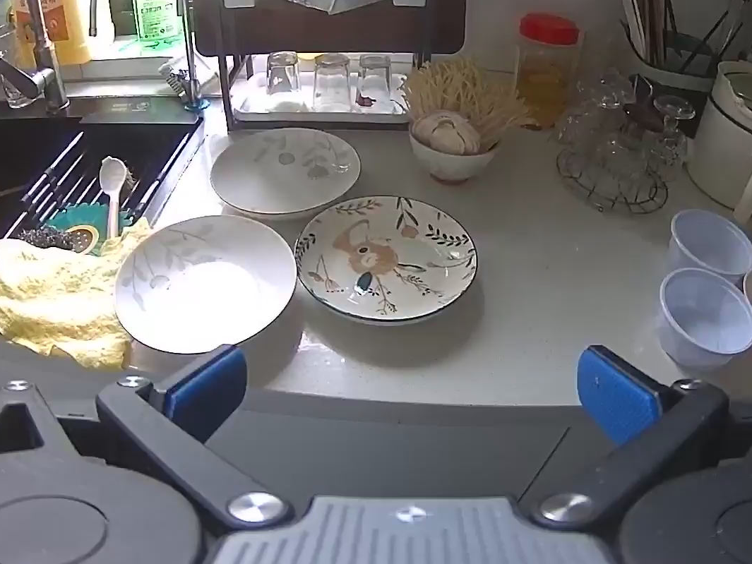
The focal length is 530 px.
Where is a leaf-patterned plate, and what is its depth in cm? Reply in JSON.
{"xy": [385, 260], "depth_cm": 55.1}
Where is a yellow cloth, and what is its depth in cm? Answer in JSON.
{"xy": [47, 298], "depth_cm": 46.0}
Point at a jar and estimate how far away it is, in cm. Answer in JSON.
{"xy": [546, 44], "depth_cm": 73.4}
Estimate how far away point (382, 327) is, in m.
0.49
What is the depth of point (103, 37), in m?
0.86
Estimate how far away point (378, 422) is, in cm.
45.4
